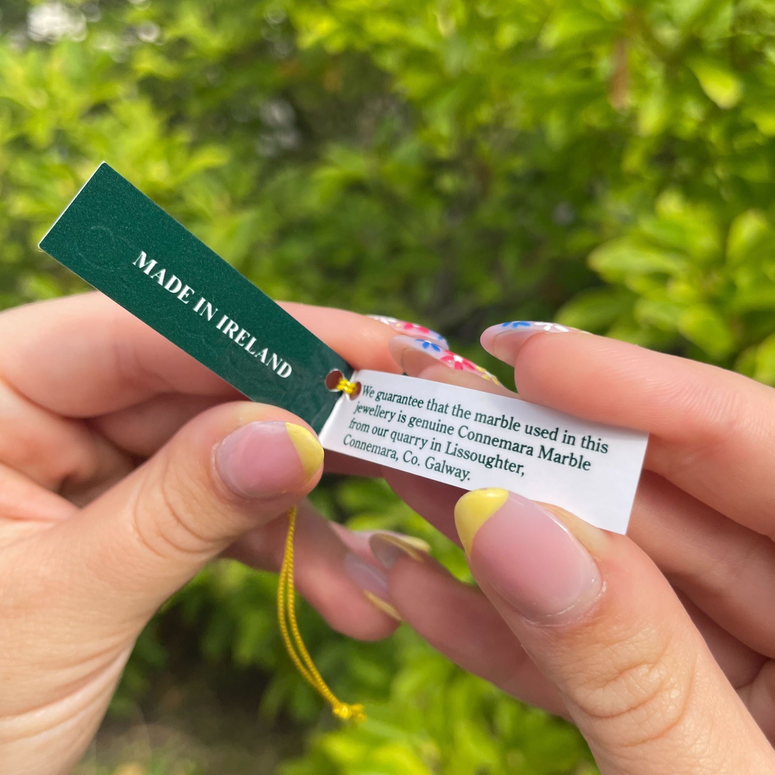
Give your best guess for how wide the dark green hang tag at <191, 296> is. (Unit: cm) Number only. 1.1
need width of the white paper label
(Unit: cm) Number only. 1.1
How far into the scene is the dark green hang tag at <191, 296>, counting from the camera in cm? Number only. 8.1
The white paper label — real length in cm? Number only. 3.6
Along the viewing direction, how far away is the white paper label in cm? Number only. 7.9
How long would the dark green hang tag at <191, 296> be if I held it up to a ruler in cm? Number only. 3.9
